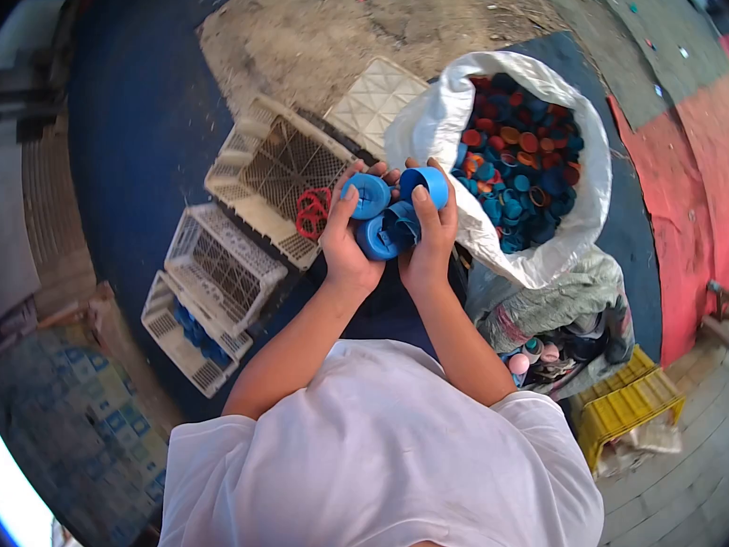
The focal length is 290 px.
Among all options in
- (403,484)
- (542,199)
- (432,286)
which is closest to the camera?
(403,484)

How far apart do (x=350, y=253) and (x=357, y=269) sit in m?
0.02

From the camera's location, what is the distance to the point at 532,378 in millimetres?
785

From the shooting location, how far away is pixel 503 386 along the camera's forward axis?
35.7 centimetres

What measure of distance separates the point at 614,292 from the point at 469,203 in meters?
0.51

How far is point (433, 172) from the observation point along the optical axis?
31.3 centimetres

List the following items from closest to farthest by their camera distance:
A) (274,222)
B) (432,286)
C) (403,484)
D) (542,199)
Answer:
(403,484) < (432,286) < (542,199) < (274,222)

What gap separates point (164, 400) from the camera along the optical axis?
2.12 m

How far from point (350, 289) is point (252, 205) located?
2.318 feet

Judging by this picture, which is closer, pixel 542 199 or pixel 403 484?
pixel 403 484

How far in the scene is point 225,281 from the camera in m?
1.04

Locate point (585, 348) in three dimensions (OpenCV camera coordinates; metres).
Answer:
(0.675, 0.230, 0.671)

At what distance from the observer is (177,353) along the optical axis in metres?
1.10

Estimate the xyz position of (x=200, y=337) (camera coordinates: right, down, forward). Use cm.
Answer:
(-74.8, 28.9, 114.2)

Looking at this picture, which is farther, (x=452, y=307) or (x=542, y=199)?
(x=542, y=199)

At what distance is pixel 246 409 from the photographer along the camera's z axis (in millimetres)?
341

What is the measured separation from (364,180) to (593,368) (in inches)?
34.81

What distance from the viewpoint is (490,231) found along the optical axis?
1.318 ft

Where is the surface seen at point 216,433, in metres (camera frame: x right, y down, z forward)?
(-0.177, 0.189, 0.272)

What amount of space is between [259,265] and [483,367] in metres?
0.76

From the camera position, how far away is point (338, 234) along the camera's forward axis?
31.2cm

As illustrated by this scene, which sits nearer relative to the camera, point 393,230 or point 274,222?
point 393,230

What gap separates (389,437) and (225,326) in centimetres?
88.9
